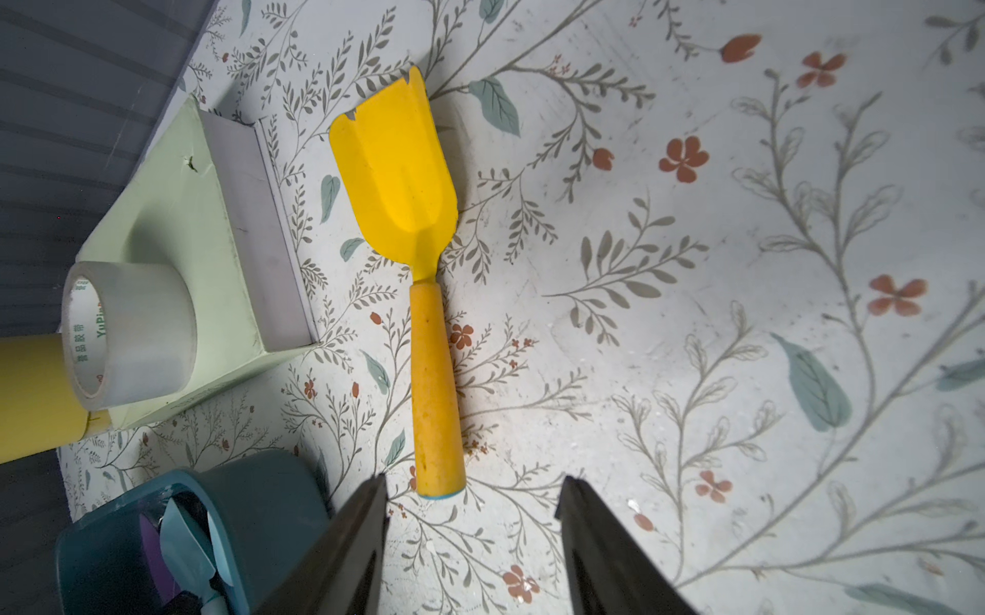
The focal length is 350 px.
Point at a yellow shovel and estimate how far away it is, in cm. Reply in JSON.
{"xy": [385, 146], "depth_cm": 19.3}
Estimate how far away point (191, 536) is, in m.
0.322
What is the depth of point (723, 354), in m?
0.137
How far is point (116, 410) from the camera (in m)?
0.327
